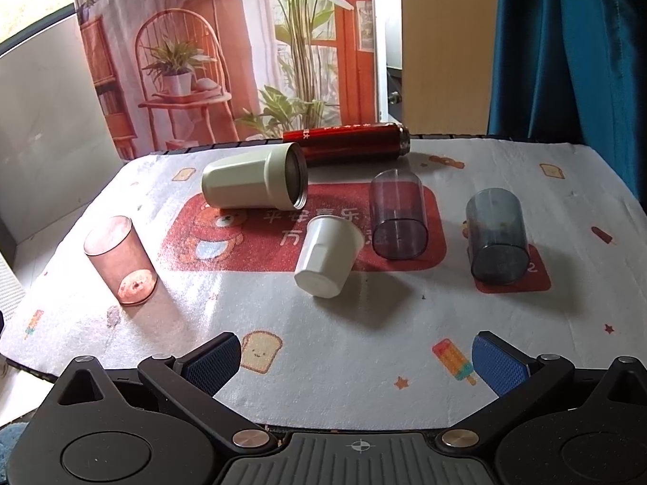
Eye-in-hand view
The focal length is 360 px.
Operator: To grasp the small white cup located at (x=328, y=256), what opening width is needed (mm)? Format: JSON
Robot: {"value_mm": 53}
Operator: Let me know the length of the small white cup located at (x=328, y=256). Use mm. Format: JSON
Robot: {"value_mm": 84}
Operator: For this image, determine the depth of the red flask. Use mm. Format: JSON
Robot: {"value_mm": 521}
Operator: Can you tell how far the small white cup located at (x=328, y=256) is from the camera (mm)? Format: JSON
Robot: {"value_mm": 337}
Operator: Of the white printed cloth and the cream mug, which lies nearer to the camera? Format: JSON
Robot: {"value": "white printed cloth"}
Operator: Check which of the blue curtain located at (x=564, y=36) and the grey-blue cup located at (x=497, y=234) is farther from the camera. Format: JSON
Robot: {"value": "blue curtain"}
